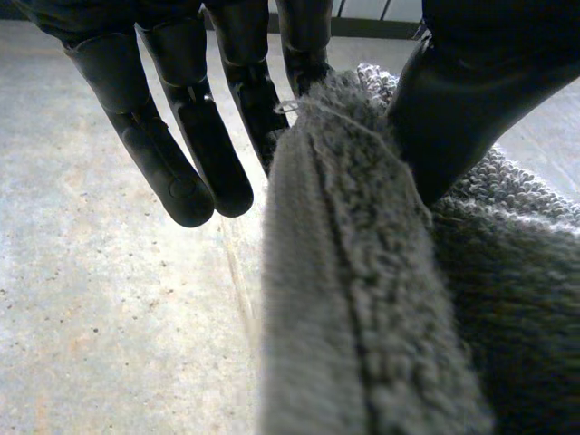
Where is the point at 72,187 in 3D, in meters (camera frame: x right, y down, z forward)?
(-0.491, -0.075, 0.793)

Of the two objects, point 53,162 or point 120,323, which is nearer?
point 120,323

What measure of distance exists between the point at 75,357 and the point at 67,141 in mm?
532

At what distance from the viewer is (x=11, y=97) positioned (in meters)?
0.906

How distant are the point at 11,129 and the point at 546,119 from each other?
172.6 centimetres

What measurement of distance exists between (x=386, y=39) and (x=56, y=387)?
5.406 feet

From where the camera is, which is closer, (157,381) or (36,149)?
(157,381)

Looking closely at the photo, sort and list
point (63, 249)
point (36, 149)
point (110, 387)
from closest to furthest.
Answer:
point (110, 387)
point (63, 249)
point (36, 149)

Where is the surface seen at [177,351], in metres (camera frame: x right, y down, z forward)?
(-0.206, 0.237, 0.641)

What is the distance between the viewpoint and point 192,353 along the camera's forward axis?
0.643 metres

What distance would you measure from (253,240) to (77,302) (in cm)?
36.2

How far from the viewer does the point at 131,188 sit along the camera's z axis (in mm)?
823

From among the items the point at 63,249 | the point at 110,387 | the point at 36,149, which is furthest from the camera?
the point at 36,149

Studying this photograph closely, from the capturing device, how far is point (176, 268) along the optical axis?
0.731 m

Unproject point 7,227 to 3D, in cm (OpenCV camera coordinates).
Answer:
(-56.9, 1.5, 70.8)

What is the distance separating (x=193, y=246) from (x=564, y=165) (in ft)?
4.056

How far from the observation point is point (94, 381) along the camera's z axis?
587mm

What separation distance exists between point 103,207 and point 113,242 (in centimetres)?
9.7

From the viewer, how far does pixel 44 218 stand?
73.5 cm

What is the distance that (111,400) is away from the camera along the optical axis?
577 millimetres

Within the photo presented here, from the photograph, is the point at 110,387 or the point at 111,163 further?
the point at 111,163

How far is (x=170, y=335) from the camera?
0.654m

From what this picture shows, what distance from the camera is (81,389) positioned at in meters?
0.577
